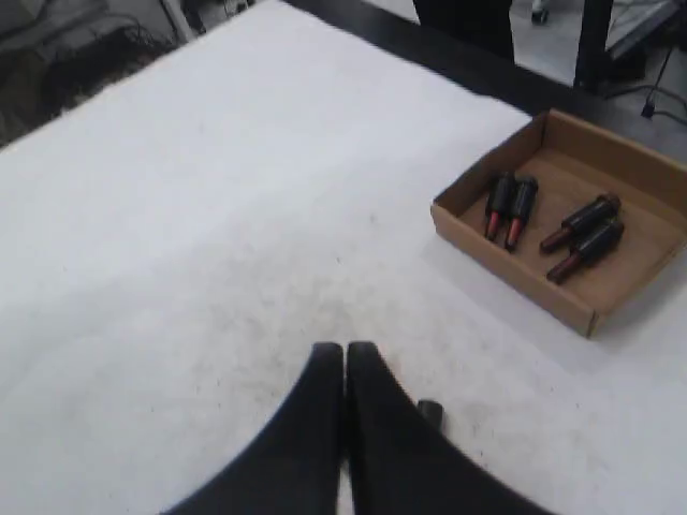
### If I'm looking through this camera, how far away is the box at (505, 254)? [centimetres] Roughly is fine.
The distance from the camera to the box at (505, 254) is 39 cm.

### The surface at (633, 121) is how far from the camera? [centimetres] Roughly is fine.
The depth of the surface at (633, 121) is 49 cm.

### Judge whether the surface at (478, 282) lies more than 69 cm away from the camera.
Nope

